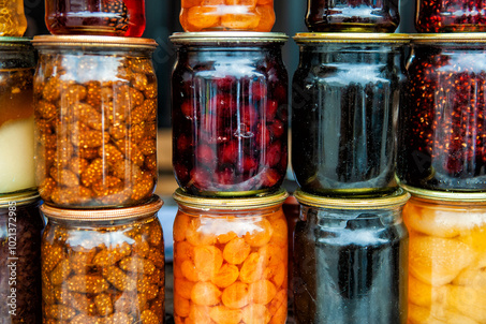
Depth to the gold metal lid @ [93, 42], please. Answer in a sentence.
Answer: The gold metal lid @ [93, 42] sits about 589 mm away.
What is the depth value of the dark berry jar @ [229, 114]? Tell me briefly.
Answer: Around 608 mm.
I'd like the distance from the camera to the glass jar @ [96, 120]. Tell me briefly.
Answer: 594 mm, roughly.
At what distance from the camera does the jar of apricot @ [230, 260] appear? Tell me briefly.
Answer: Estimated at 617 mm.
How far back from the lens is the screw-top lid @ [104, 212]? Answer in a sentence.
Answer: The depth is 599 mm.
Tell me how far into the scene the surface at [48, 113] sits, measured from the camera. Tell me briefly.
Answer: About 603 mm.
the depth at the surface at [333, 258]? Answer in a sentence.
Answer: The surface at [333, 258] sits about 627 mm away.
